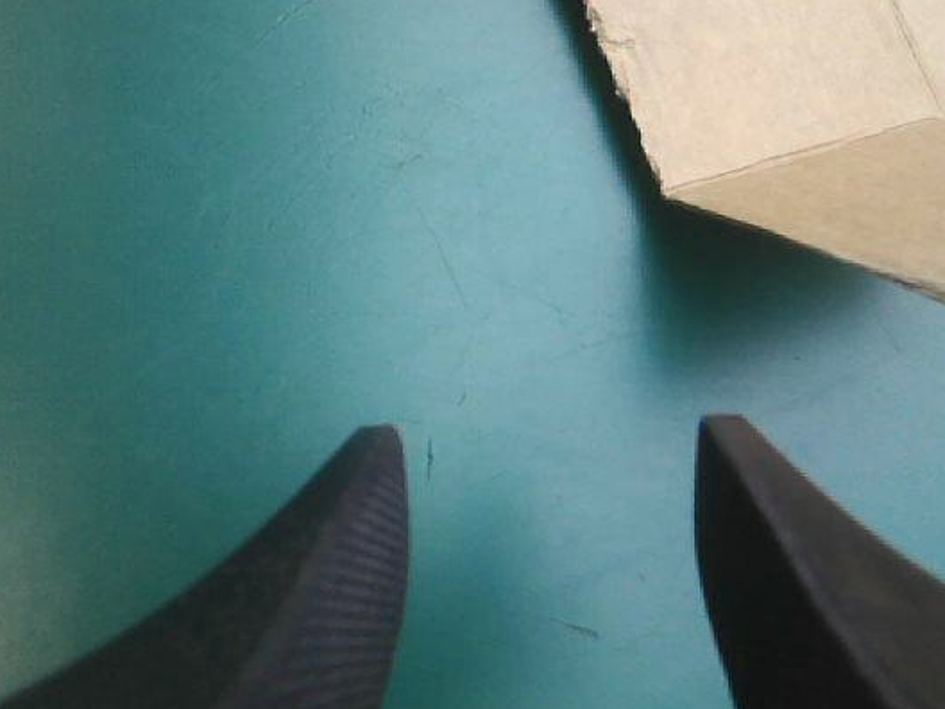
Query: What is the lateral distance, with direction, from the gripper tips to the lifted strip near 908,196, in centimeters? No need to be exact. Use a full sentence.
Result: To be in line with the lifted strip near 908,196, the fingertips should slide 8 centimeters right.
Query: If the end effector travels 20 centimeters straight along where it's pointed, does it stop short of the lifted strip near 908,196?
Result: no
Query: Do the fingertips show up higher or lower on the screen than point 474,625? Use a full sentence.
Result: In the image, the fingertips appear higher than point 474,625.
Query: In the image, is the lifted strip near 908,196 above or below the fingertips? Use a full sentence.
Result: In the image, the lifted strip near 908,196 is above the fingertips.
